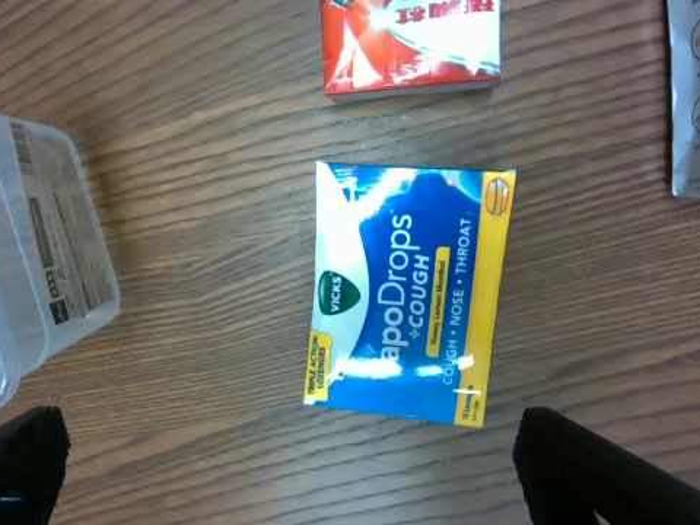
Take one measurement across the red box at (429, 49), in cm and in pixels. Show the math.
Physical size: about 6.9 cm
Edge pixels: (324, 49), (499, 49)
Apparent size = 499 - 324 = 175 px
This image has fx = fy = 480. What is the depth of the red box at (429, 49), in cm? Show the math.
Depth = focal length * physical size / apparent size = 480 * 6.9 / 175 = 18.9 cm
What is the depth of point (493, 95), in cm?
21.2
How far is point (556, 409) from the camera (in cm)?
22.6
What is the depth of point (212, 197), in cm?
24.8
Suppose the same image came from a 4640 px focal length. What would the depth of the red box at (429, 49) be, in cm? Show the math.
Depth = focal length * physical size / apparent size = 4640 * 6.9 / 175 = 182.9 cm
